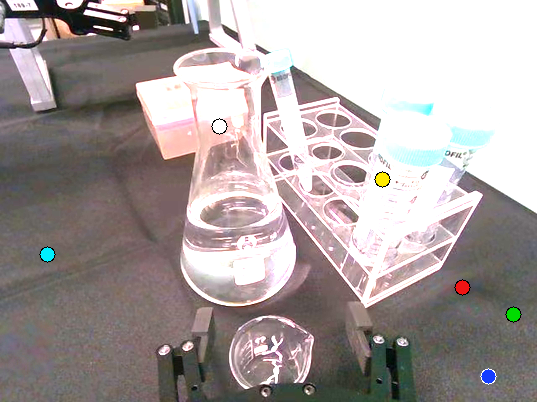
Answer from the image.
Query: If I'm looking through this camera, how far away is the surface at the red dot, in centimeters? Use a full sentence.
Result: The surface at the red dot sits 24.3 centimeters from the camera.
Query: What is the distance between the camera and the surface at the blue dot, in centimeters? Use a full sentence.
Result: The distance between the lens and the surface at the blue dot is 19.7 centimeters.
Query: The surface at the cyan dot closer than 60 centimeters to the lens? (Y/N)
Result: Y
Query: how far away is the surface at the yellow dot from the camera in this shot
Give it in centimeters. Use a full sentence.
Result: The estimated depth of the surface at the yellow dot from the camera is 18.3 centimeters.
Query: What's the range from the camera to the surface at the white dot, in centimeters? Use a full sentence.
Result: The depth of the surface at the white dot is 15.7 centimeters.
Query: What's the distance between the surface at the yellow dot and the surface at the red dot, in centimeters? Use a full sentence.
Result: The real-world distance between the surface at the yellow dot and the surface at the red dot is approximately 12.5 centimeters.
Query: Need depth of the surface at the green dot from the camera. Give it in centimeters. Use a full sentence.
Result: The distance from the camera to the surface at the green dot is 22.6 centimeters.
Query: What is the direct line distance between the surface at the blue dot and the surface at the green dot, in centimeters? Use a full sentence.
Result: Going straight from the surface at the blue dot to the surface at the green dot covers 5.5 centimeters.
